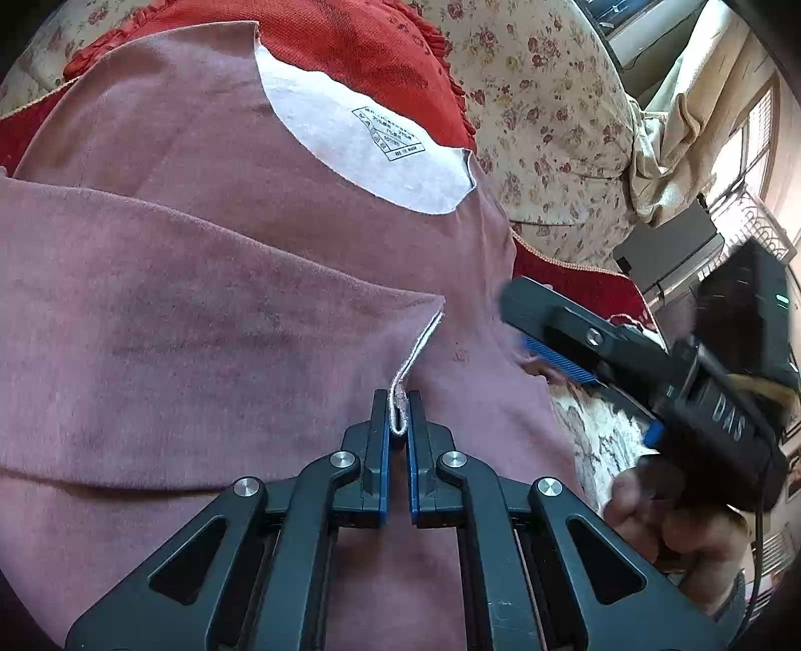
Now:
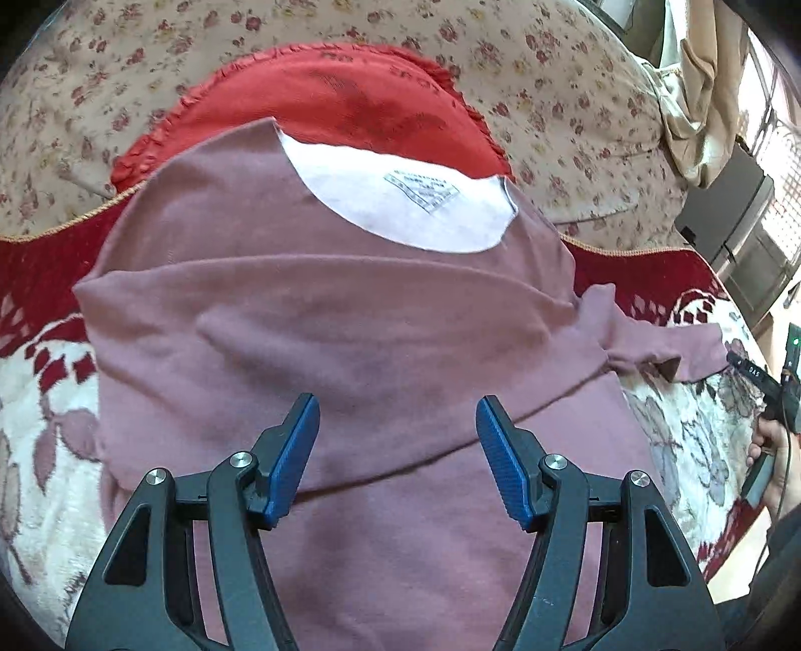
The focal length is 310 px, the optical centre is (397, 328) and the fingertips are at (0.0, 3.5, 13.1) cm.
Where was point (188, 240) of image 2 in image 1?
[116, 128]
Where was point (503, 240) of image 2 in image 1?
[457, 210]
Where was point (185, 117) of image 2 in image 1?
[162, 12]
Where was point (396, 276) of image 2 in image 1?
[338, 215]
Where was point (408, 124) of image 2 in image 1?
[389, 73]
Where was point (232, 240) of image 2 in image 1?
[164, 135]
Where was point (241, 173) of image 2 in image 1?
[200, 67]
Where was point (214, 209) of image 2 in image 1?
[157, 99]
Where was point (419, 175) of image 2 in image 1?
[389, 120]
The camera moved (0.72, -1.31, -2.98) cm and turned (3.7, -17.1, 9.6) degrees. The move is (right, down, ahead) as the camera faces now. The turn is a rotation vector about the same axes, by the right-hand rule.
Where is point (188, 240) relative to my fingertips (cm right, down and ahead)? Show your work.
Match in image 1: (116, 128)
Lens distortion: too large to triangulate
Estimated depth ≈ 14.2 cm
Right of the camera ≈ -11.9 cm
Down from the camera ≈ -5.0 cm
From the fingertips = (right, down, depth) - fingertips = (-11.9, -5.0, 14.2) - (0.0, 3.5, 13.1) = (-11.9, -8.5, 1.1) cm
Between the fingers? no
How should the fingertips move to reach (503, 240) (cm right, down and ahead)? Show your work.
Match in image 1: (457, 210)
Lens distortion: too large to triangulate
Estimated depth ≈ 21.9 cm
Right of the camera ≈ 8.1 cm
Down from the camera ≈ -6.7 cm
From the fingertips = (right, down, depth) - fingertips = (8.1, -6.7, 21.9) - (0.0, 3.5, 13.1) = (8.1, -10.2, 8.8) cm
Between the fingers? no
